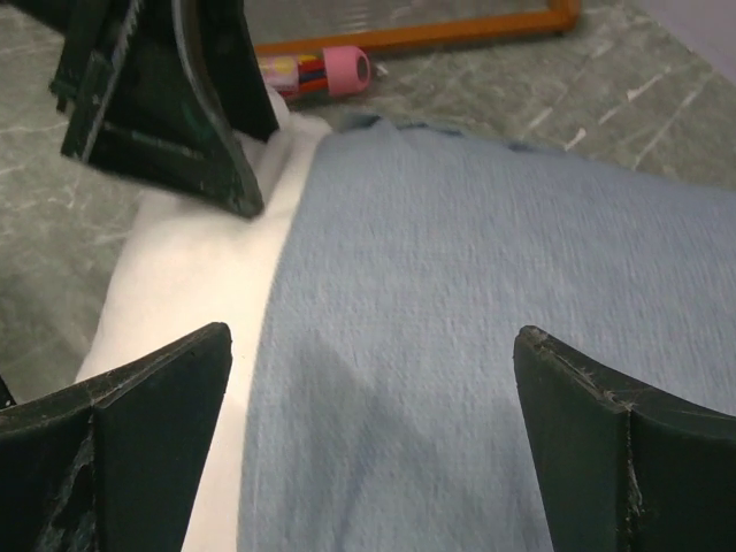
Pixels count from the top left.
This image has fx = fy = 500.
<question>Along the viewing direction, how far away is pixel <397, 420>, in millimeters? Tell me briefly.</question>
<answer>Around 170 mm.</answer>
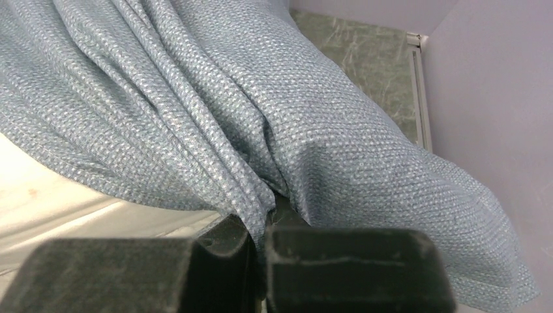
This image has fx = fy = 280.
<question>Along the viewing direction, how far away is pixel <449, 35>, in millimeters? Tell me briefly.</question>
<answer>Around 566 mm.</answer>
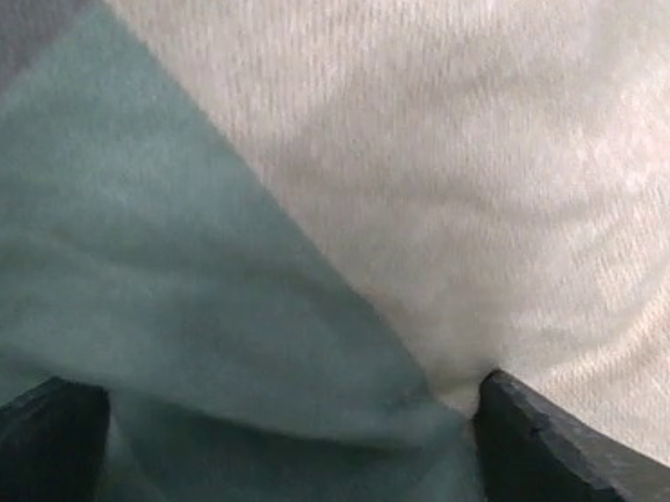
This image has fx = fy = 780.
<question>Along the viewing direction, how far away is pixel <511, 145>, in millimeters? Tell me briefly.</question>
<answer>Around 134 mm.</answer>
